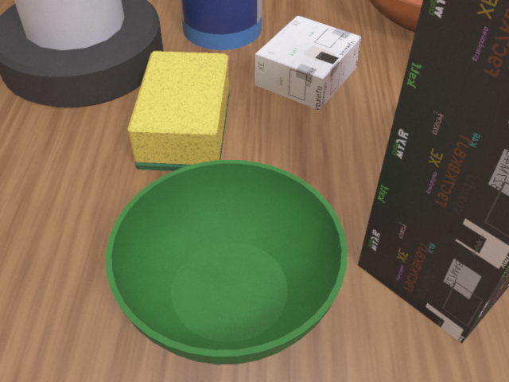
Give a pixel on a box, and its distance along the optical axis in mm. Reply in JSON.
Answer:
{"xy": [307, 61], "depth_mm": 406}

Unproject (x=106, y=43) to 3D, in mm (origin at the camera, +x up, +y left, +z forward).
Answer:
(109, 109, 413)

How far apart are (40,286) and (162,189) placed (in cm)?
8.9

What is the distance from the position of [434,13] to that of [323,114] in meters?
0.215

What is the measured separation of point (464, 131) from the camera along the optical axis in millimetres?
217

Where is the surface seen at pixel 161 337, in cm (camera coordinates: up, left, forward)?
(-6.3, 4.1, 24.2)

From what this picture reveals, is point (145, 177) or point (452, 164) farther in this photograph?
point (145, 177)

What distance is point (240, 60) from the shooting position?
1.504ft

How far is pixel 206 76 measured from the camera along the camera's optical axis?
0.382 metres

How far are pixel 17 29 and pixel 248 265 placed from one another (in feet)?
0.872

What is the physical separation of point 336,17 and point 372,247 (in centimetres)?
27.5

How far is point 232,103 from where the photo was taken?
16.57 inches

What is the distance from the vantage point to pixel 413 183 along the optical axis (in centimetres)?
25.2

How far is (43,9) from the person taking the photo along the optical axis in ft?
1.259

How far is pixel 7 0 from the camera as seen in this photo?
20.54 inches

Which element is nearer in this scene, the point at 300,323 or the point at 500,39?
the point at 500,39

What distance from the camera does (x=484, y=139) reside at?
0.212 m

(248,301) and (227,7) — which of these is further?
(227,7)
